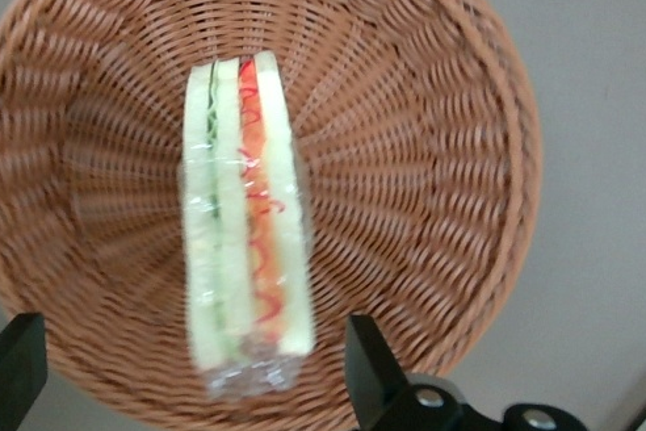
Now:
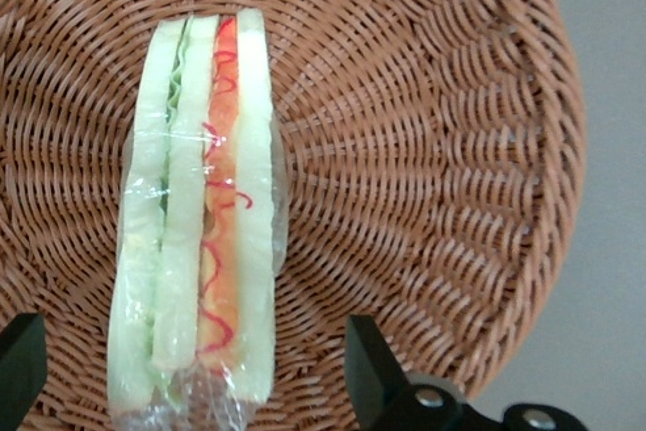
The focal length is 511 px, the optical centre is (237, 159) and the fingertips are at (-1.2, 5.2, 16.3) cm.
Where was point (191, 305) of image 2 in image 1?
[248, 288]
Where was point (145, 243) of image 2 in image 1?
[207, 246]
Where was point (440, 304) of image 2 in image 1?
[440, 273]
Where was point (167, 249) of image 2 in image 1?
[224, 248]
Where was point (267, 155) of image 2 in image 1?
[291, 169]
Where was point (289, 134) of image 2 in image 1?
[304, 147]
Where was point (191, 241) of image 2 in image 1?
[241, 241]
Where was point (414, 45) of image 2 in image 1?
[399, 64]
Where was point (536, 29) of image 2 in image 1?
[492, 52]
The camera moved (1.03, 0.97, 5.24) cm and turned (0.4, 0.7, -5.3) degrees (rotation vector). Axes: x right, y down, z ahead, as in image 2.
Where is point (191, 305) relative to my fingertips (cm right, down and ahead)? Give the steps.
In image 1: (248, 288)
Lens distortion: small
With the camera's turn undone = (248, 288) rotated by (-0.4, -0.7, 5.3) degrees = (230, 292)
Shift in x = 230 − 191 = 39 px
Pixels from centre = 230 − 237 = -7 px
Depth = (focal length × move right − pixels from centre × move ahead) ÷ shift = (511 × 1.03 − (-7) × 5.24) ÷ 39 = (526.33 − (-36.68)) ÷ 39 = 563.01 ÷ 39 = 14.4 cm
Right of the camera = (x − centre x) × depth ÷ focal length = (191 − 237) × 14.4 ÷ 511 = -1.3 cm
Down from the camera = (y − centre y) × depth ÷ focal length = (305 − 159) × 14.4 ÷ 511 = 4.1 cm
From the fingertips = (right, down, depth) − fingertips = (-1.3, 4.1, 14.4) − (-1.2, 5.2, 16.3) = (-0.1, -1.1, -1.9) cm
Between the fingers? maybe
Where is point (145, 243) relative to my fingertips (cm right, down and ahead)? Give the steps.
In image 1: (207, 246)
Lens distortion: small
With the camera's turn undone = (207, 246) rotated by (-0.4, -0.7, 5.3) degrees = (193, 246)
Shift in x = 193 − 145 = 48 px
Pixels from centre = 193 − 237 = -44 px
Depth = (focal length × move right − pixels from centre × move ahead) ÷ shift = (511 × 1.03 − (-44) × 5.24) ÷ 48 = (526.33 − (-230.56)) ÷ 48 = 756.89 ÷ 48 = 15.8 cm
Right of the camera = (x − centre x) × depth ÷ focal length = (145 − 237) × 15.8 ÷ 511 = -2.8 cm
Down from the camera = (y − centre y) × depth ÷ focal length = (243 − 159) × 15.8 ÷ 511 = 2.6 cm
From the fingertips = (right, down, depth) − fingertips = (-2.8, 2.6, 15.8) − (-1.2, 5.2, 16.3) = (-1.6, -2.6, -0.5) cm
Between the fingers? no
